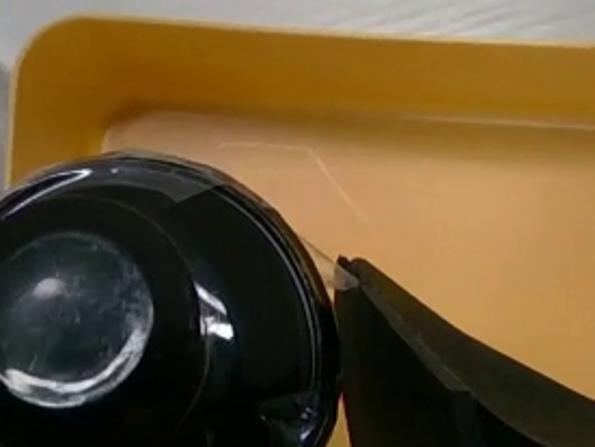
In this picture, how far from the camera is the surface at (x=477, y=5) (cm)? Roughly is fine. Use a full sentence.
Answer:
Seen from the camera, the surface at (x=477, y=5) lies at a depth of 23 cm.
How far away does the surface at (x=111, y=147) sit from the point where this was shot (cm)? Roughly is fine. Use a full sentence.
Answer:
The camera sees the surface at (x=111, y=147) at a depth of 22 cm.
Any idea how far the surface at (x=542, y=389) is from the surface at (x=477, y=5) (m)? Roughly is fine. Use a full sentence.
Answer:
The straight-line distance between the surface at (x=542, y=389) and the surface at (x=477, y=5) is 0.16 m.
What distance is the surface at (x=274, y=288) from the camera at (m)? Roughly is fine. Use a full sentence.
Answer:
The camera sees the surface at (x=274, y=288) at a depth of 0.11 m.
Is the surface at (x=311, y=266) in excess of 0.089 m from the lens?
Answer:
yes
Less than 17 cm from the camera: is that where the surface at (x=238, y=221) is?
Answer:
yes
